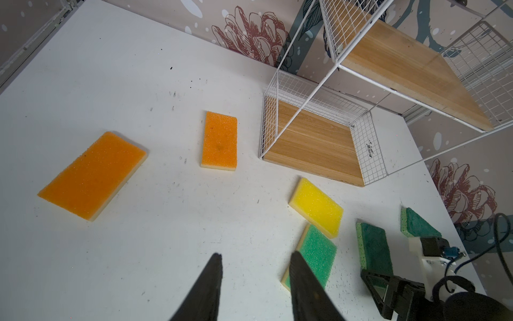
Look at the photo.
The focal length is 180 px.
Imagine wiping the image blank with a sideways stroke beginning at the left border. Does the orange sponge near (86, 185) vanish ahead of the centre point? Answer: Yes.
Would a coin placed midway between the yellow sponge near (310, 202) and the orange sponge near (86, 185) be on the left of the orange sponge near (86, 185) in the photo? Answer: No.
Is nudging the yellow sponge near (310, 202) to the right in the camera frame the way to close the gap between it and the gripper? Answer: No.
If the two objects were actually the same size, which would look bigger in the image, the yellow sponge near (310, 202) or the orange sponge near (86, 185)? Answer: The orange sponge.
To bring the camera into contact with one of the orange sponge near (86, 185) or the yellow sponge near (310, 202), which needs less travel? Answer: The orange sponge.
